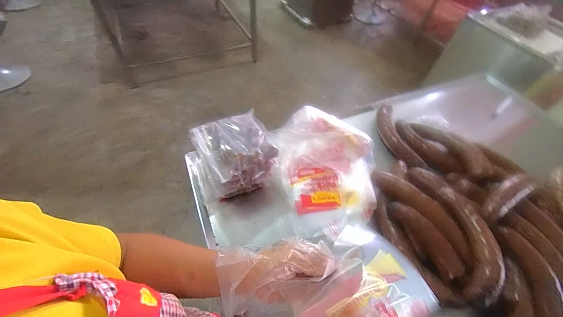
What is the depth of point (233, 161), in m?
0.460
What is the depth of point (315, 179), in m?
0.512
